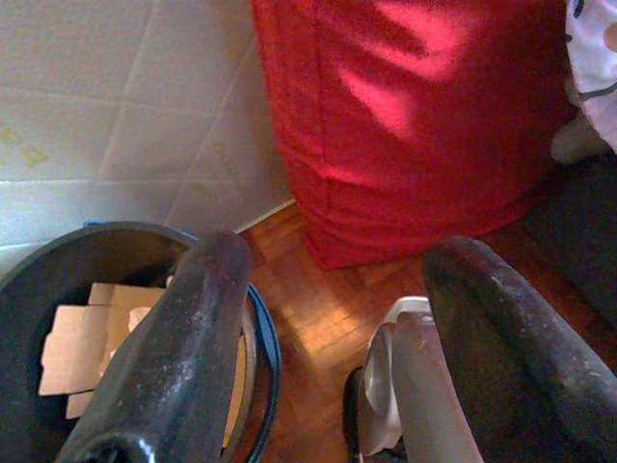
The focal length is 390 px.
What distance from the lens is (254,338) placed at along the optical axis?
0.36m

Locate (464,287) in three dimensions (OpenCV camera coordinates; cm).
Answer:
(3.2, 1.3, 8.0)

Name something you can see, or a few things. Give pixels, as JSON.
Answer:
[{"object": "silver leg", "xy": [423, 385]}]

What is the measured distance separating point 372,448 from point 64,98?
1.329ft

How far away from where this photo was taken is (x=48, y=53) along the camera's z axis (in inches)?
11.43

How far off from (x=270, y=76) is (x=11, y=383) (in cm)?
42.1

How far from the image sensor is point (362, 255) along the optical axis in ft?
1.92

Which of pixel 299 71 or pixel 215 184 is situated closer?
pixel 299 71

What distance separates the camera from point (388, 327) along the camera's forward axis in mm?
314

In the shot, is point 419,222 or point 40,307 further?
point 419,222

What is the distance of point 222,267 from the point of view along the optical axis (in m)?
0.08

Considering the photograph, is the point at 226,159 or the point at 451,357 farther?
the point at 226,159

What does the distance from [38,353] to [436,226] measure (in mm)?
519

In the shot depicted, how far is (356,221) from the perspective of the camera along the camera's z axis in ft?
1.61

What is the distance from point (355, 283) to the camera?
636mm

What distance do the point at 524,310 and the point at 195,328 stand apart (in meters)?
0.06

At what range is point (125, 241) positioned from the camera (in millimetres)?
417

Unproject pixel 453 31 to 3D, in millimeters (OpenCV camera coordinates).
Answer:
(102, -139, 273)
